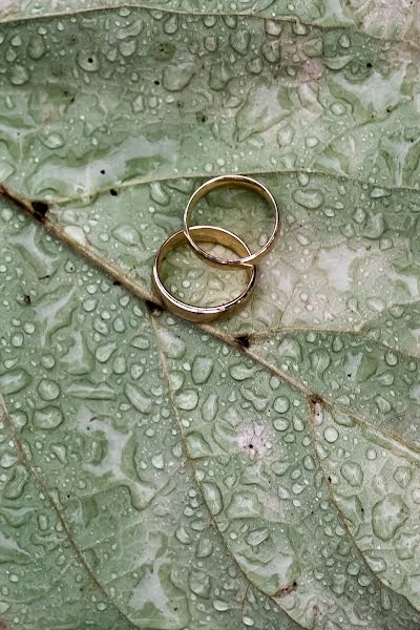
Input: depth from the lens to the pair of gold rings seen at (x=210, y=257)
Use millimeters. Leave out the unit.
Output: 264
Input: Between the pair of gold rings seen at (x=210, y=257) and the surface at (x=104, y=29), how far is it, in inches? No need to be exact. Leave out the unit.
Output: 2
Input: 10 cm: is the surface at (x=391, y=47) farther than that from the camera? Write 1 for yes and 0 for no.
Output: 1
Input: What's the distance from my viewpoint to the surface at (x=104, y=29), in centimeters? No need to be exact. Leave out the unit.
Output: 26
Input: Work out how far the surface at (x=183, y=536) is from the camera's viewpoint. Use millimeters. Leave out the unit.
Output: 261
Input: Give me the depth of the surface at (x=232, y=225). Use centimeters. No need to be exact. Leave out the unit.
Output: 27
